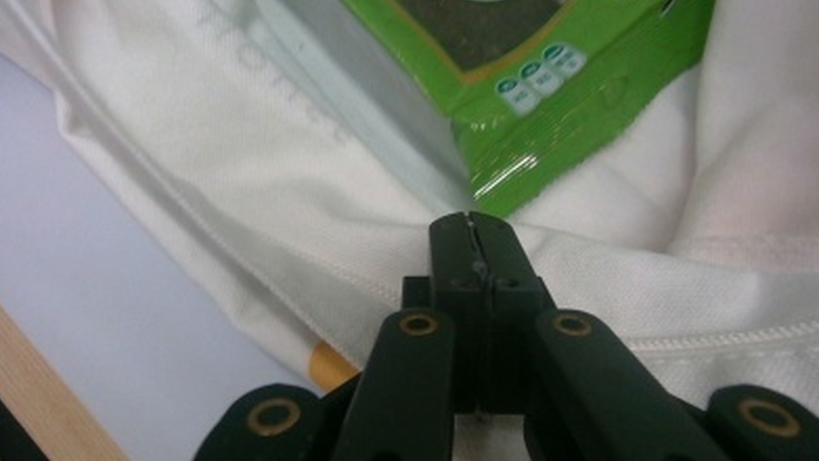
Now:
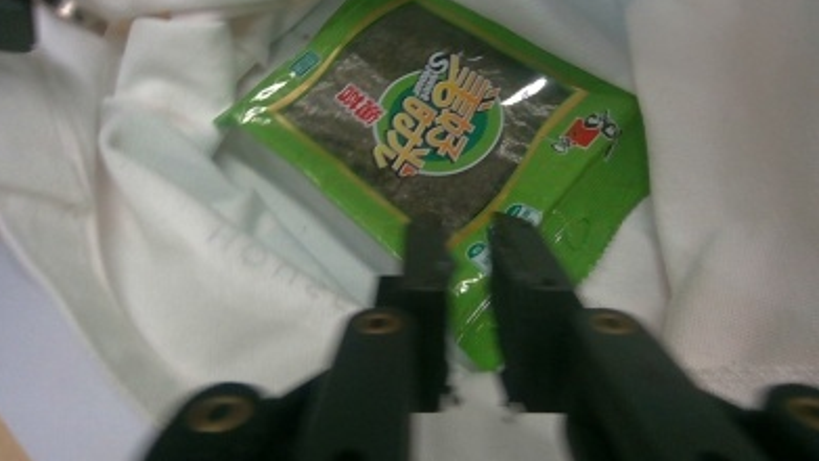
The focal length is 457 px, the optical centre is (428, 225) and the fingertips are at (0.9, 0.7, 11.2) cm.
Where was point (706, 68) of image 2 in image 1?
out of view
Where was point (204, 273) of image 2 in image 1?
[189, 60]
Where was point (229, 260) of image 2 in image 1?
[221, 54]
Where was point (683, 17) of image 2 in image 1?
out of view
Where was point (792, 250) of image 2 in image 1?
out of view
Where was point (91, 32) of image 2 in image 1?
out of view
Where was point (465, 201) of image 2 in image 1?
[500, 33]
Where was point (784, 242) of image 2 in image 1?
out of view
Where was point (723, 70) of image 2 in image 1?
out of view
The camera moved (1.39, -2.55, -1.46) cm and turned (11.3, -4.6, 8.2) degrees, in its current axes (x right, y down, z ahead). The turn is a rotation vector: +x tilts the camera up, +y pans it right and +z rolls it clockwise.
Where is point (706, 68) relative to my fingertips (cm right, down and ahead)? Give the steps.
In image 1: out of view, so can't triangulate
Depth by eye ~ 13.9 cm
Right of the camera = (x - centre x) * depth / focal length = (706 - 428) * 13.9 / 457 = 8.5 cm
Down from the camera = (y - centre y) * depth / focal length = (68 - 225) * 13.9 / 457 = -4.8 cm
From the fingertips = (right, down, depth) - fingertips = (8.5, -4.8, 13.9) - (0.9, 0.7, 11.2) = (7.6, -5.5, 2.7) cm
Is that point where the fingertips would close? no
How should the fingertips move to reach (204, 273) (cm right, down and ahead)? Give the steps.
In image 1: (189, 60)
Lens distortion: small
Without the rotation = (189, 60) rotated by (-11.3, 4.6, -8.2) degrees = (230, 190)
Shift in y = 190 - 273 = -83 px
Pixels from centre = 190 - 225 = -35 px
Depth = (focal length * move down - pixels from centre * move ahead) / shift = (457 * (-2.55) - (-35) * (-1.46)) / (-83) = (-1165.35 - 51.1) / (-83) = -1216.45 / (-83) = 14.7 cm
Right of the camera = (x - centre x) * depth / focal length = (204 - 428) * 14.7 / 457 = -7.2 cm
Down from the camera = (y - centre y) * depth / focal length = (273 - 225) * 14.7 / 457 = 1.5 cm
From the fingertips = (right, down, depth) - fingertips = (-7.2, 1.5, 14.7) - (0.9, 0.7, 11.2) = (-8.1, 0.8, 3.5) cm
Is that point where the fingertips would close? no
